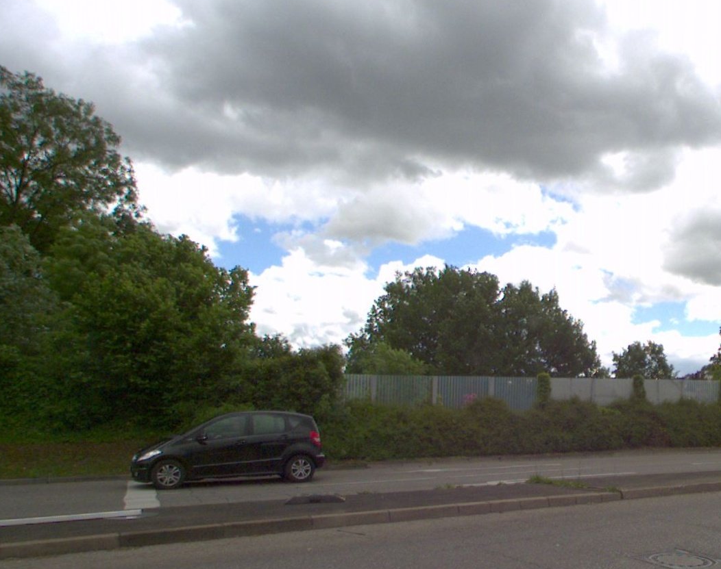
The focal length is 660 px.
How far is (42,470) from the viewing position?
17.3 metres

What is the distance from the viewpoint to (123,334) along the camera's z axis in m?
22.9

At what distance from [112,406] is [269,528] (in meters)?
13.0

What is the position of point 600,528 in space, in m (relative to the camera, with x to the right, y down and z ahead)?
(2.92, 2.95, 7.52)

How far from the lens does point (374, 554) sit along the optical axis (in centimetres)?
680

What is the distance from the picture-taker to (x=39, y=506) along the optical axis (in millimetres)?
12301

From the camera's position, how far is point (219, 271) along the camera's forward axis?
21.5 m

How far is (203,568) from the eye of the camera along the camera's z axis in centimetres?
656

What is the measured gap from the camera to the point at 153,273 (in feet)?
70.6

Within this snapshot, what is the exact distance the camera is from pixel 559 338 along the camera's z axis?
42.8 metres

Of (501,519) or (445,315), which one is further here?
(445,315)

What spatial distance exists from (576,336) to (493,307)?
20.7 ft

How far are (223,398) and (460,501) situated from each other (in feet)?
38.2

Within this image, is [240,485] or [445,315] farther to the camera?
[445,315]

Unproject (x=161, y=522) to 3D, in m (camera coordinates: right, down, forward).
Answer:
(-2.29, 2.83, 8.52)

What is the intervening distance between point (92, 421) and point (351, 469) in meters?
6.78

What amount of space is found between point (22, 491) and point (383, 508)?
9670 mm

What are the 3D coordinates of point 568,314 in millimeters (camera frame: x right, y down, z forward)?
(16416, 2037, 51115)

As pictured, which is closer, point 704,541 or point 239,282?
point 704,541

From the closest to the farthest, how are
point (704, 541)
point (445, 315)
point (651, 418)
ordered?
1. point (704, 541)
2. point (651, 418)
3. point (445, 315)

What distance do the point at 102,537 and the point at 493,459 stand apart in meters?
13.4

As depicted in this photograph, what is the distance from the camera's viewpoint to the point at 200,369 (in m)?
19.6

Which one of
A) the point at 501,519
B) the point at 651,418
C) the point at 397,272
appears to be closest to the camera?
the point at 501,519
